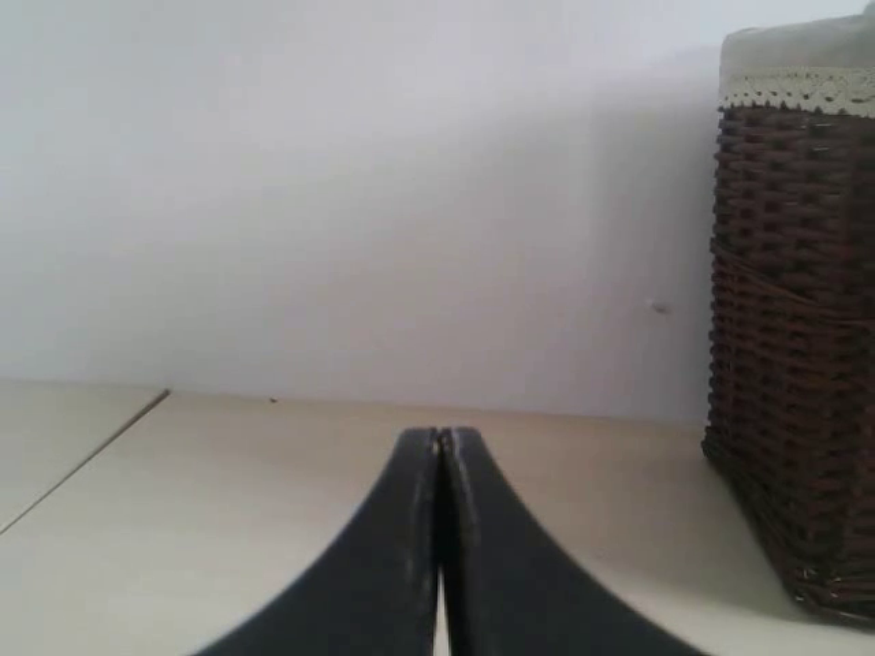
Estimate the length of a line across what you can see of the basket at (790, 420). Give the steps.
Real span ≈ 30.0 cm
Edges: (788, 110), (788, 588)
Span in pixels = 588 - 110 = 478 px
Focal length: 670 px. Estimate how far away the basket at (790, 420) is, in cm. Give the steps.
Distance from the camera = focal length · real span / span in pixels = 670 · 30.0 / 478 = 42.1 cm
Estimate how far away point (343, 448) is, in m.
0.62
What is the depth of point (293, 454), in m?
0.61
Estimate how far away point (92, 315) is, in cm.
71.7
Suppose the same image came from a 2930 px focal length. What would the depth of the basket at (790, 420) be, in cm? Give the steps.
Distance from the camera = focal length · real span / span in pixels = 2930 · 30.0 / 478 = 183.9 cm
